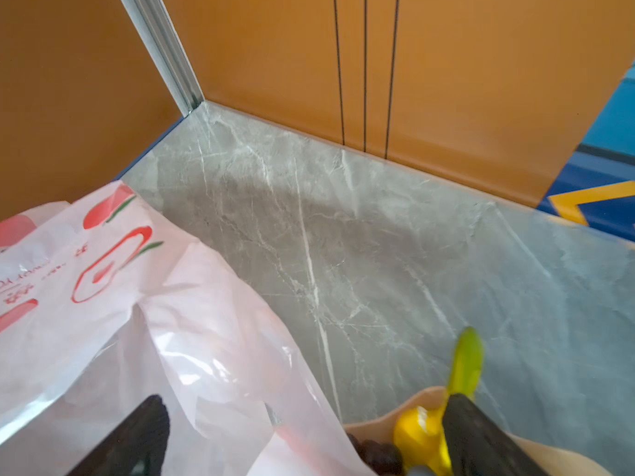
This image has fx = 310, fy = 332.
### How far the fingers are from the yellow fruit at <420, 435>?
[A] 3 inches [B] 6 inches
[B]

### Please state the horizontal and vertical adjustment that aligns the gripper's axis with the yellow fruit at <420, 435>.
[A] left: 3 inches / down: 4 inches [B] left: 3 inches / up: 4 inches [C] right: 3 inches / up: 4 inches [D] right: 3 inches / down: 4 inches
[D]

